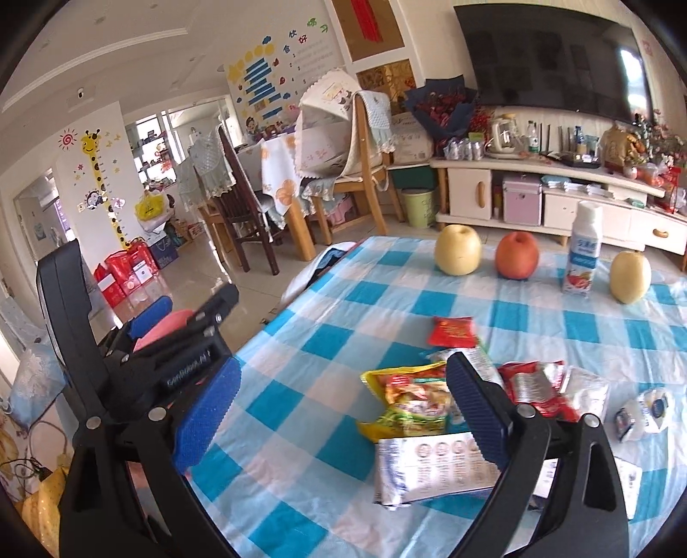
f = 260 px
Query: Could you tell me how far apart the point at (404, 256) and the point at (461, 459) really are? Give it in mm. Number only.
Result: 384
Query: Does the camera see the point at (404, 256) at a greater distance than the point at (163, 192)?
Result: nope
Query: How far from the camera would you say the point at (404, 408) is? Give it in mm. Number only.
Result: 207
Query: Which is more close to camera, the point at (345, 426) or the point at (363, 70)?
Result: point at (345, 426)
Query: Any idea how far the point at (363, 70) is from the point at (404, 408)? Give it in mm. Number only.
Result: 1955
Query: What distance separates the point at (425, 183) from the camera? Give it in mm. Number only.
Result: 1454
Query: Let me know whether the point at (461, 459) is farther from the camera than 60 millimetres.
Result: yep
